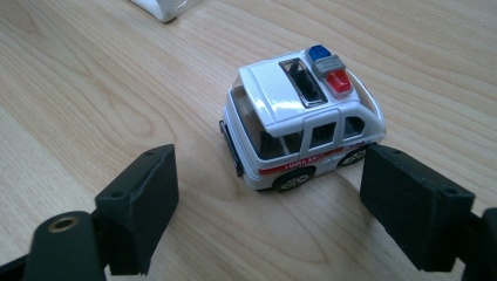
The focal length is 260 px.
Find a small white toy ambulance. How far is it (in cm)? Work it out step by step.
Pixel: (303, 132)
Edge pixels: (226, 143), (366, 89)
Size in pixels = √((366 − 226)² + (143 − 89)²) = 150 px
True size ≈ 5.0 cm
Distance = focal length × true size ÷ size in pixels = 260 × 5.0 ÷ 150 = 8.7 cm
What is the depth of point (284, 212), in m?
0.101
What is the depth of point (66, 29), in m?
0.151
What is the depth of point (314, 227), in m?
0.098
